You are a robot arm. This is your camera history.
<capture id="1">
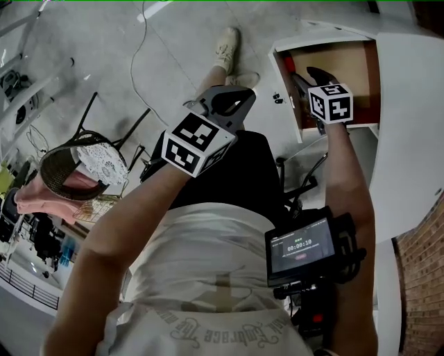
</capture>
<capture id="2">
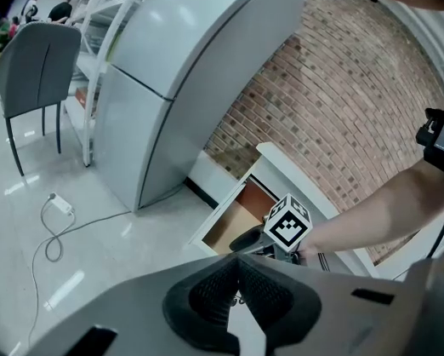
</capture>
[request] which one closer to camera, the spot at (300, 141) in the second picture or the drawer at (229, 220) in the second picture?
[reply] the drawer at (229, 220) in the second picture
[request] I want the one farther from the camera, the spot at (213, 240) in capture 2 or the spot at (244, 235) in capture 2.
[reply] the spot at (213, 240) in capture 2
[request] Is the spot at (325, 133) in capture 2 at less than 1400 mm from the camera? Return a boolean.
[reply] true
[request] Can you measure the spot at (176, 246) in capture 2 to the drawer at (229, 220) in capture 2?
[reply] 502 mm
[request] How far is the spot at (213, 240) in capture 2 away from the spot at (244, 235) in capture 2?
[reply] 116 mm
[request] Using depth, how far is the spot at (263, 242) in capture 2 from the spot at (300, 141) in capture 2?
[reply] 793 mm
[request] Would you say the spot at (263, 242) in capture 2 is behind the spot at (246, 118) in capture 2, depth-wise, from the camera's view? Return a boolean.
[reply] false
